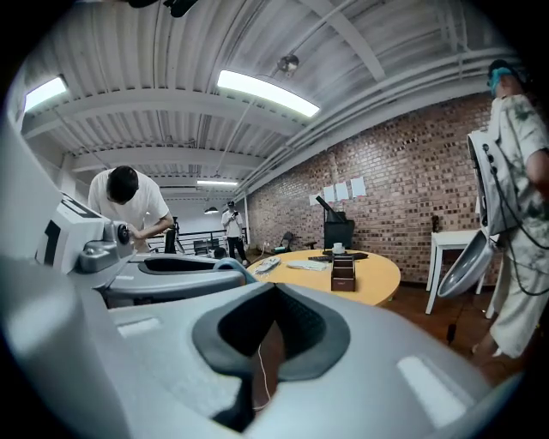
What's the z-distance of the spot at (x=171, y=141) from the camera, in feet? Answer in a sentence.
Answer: That's 6.9 feet.
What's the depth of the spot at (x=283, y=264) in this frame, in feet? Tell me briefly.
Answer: 3.1 feet from the camera.
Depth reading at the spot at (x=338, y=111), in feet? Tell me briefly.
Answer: About 5.3 feet from the camera.
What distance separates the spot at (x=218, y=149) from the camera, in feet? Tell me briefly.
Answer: 9.4 feet from the camera.
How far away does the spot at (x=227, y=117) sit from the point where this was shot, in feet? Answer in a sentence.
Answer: It's roughly 5.2 feet from the lens.
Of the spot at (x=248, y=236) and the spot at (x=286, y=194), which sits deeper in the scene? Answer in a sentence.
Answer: It's the spot at (x=248, y=236).
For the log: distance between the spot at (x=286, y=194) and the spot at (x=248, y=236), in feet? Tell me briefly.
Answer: approx 9.6 feet
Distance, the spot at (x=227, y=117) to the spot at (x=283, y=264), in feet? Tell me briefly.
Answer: Best guess: 7.0 feet.
